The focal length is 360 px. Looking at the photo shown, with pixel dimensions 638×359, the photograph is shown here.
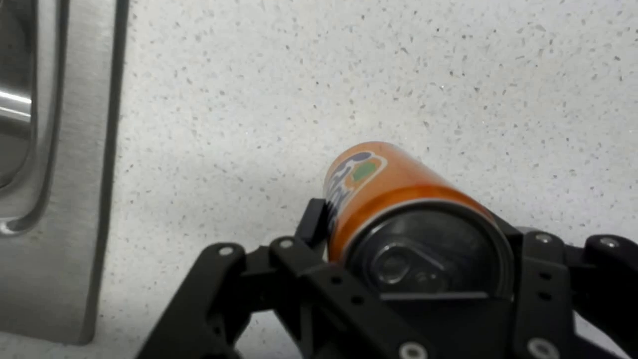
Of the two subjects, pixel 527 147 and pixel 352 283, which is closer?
pixel 352 283

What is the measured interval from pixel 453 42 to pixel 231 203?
0.158 metres

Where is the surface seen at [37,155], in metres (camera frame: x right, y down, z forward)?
(-0.173, -0.012, 0.221)

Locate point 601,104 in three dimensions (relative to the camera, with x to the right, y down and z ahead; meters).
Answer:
(0.158, -0.040, 0.205)

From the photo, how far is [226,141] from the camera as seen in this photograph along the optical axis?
0.215m

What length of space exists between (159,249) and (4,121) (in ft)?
0.382

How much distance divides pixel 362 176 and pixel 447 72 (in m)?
0.094

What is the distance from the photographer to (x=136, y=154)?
0.715 ft

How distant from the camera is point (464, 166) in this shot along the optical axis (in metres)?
0.218

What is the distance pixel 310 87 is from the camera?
20.4 cm

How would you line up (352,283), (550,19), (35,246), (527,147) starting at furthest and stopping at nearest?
(35,246) → (527,147) → (550,19) → (352,283)

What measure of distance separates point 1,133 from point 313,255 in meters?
0.222

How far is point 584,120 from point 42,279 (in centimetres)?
35.5

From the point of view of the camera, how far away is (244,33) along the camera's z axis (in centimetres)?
19.5

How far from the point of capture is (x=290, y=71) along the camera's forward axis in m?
0.201

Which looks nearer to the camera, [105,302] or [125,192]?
[125,192]

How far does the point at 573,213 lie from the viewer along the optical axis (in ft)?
0.745

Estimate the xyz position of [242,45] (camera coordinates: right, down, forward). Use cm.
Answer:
(-4.3, -7.1, 19.7)

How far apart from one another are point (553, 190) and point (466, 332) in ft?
0.588

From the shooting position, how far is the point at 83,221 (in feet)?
0.754

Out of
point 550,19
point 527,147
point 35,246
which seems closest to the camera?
point 550,19

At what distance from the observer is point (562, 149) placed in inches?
8.43

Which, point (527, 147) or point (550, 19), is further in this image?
point (527, 147)
